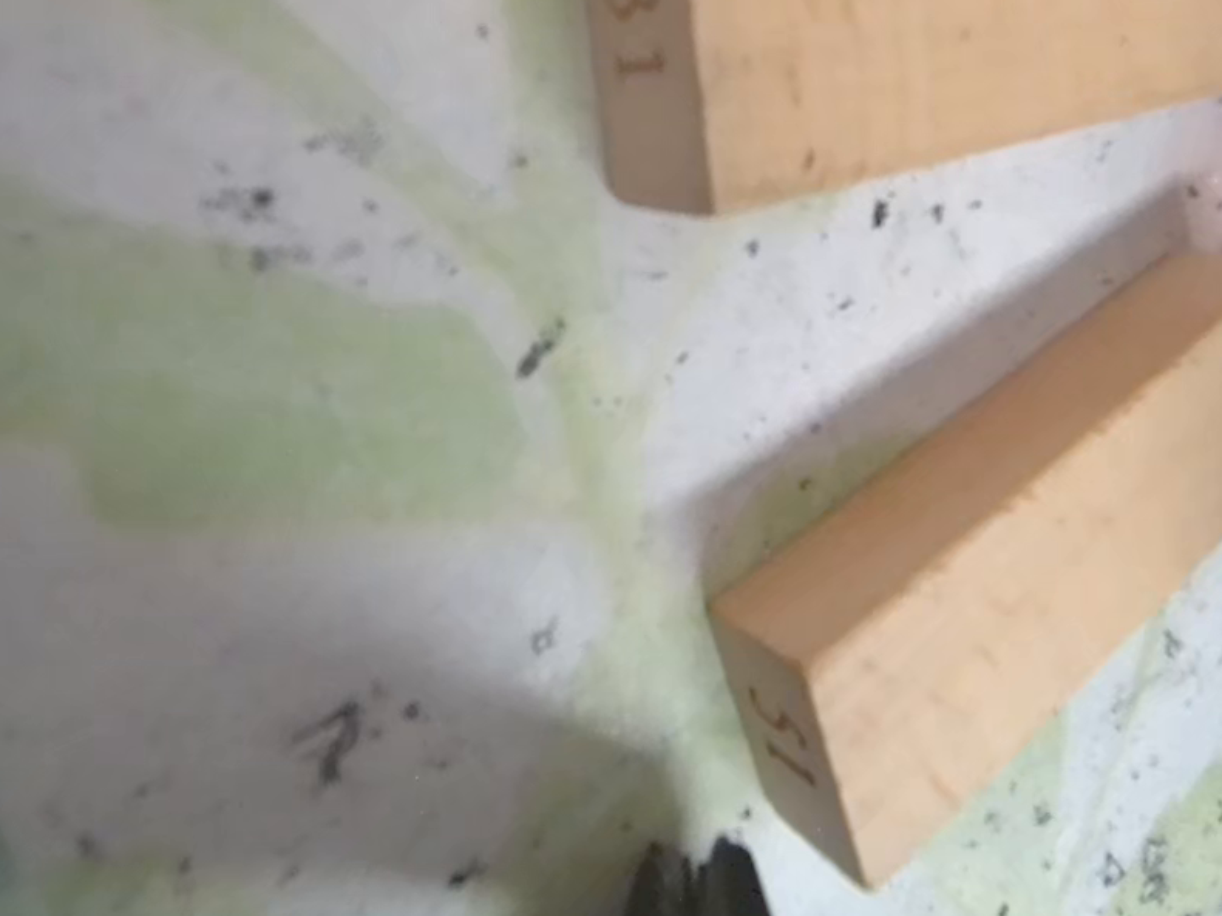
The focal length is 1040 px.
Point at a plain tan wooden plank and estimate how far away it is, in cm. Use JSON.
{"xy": [947, 604], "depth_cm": 9.1}
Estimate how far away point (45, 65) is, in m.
0.061
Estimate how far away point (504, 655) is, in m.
0.084
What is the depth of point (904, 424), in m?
0.105
